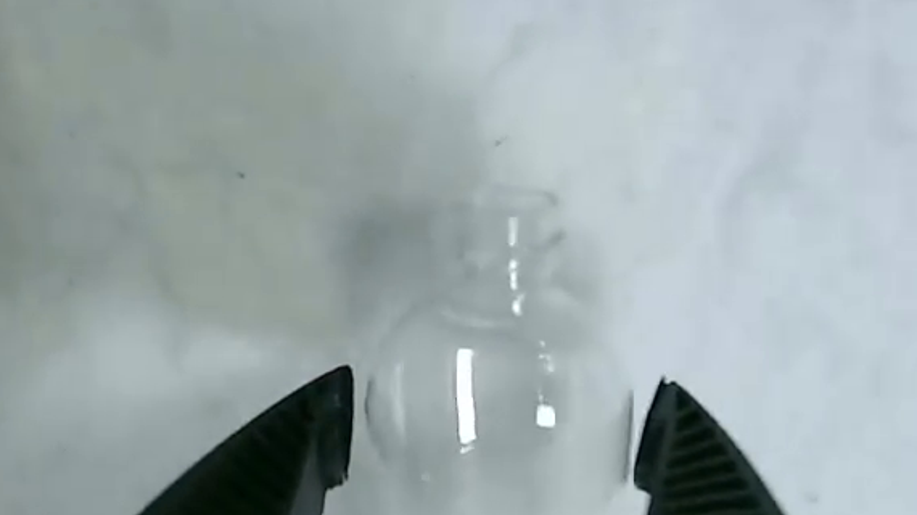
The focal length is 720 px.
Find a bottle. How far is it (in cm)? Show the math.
Pixel: (501, 396)
Edge pixels: (382, 456), (627, 436)
Apparent size = √((627 − 382)² + (456 − 436)²) = 246 px
Real size ≈ 4.7 cm
Distance = focal length × real size ÷ apparent size = 720 × 4.7 ÷ 246 = 13.8 cm
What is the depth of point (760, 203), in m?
0.125
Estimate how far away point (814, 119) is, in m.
0.121
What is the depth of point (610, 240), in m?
0.127
